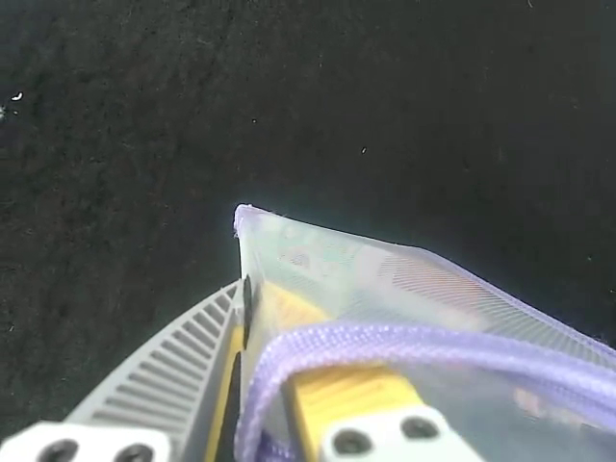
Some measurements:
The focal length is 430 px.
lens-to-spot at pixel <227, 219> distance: 282 mm.
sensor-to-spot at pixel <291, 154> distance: 293 mm.
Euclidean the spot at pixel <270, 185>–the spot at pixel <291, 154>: 25 mm.
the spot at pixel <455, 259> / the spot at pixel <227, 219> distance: 155 mm.
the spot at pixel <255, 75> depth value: 298 mm.
